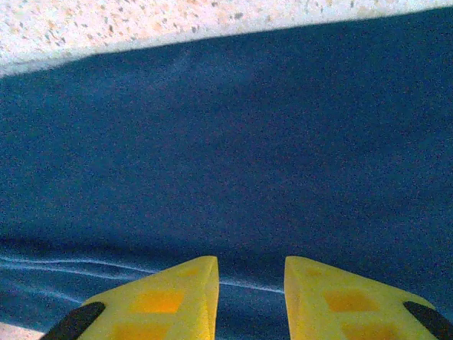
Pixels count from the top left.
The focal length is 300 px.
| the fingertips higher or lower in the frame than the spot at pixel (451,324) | Higher. |
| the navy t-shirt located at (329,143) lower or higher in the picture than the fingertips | Higher. |
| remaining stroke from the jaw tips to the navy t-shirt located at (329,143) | 4.9 centimeters. |
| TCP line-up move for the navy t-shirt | 3.4 centimeters to the right; 2.2 centimeters up. |
